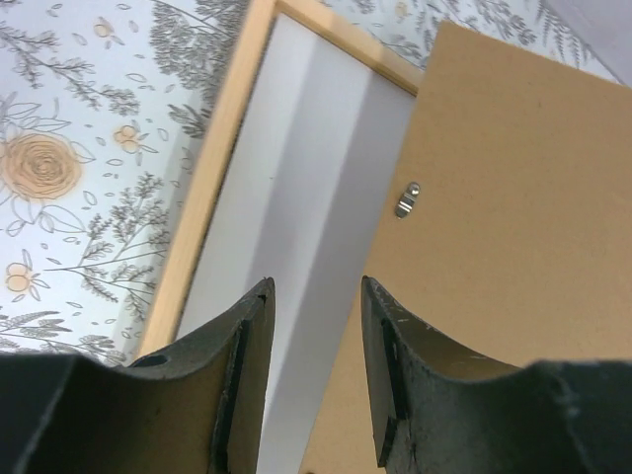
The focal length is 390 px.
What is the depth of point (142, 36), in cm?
25.3
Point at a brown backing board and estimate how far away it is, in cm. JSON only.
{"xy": [510, 254], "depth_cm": 23.0}
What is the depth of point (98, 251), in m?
0.25
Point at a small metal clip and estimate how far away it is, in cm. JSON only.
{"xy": [407, 201], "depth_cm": 22.3}
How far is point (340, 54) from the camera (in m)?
0.32
